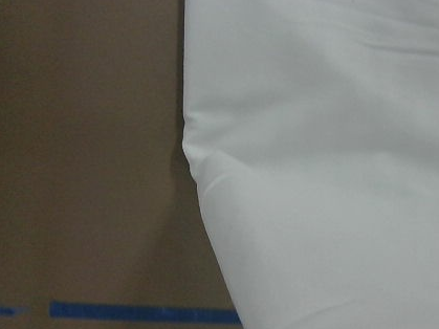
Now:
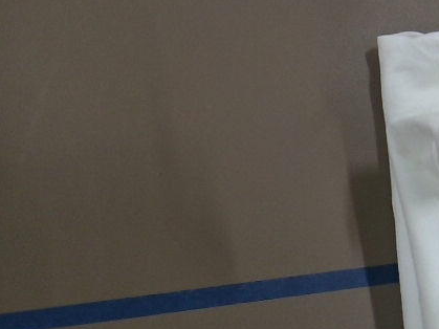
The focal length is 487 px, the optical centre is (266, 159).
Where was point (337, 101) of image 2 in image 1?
out of view
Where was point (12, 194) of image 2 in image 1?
out of view
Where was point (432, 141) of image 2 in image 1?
out of view
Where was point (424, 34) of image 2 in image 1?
out of view
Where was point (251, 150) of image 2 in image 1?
out of view
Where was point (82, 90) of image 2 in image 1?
out of view
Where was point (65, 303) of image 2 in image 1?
out of view
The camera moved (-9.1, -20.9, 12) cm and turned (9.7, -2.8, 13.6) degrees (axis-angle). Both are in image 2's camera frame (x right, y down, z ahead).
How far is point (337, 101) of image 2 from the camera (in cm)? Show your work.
In image 1: out of view, so can't triangulate
Estimated depth ≈ 27.3 cm
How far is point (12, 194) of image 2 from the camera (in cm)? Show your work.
In image 1: out of view, so can't triangulate
Estimated depth ≈ 24.7 cm
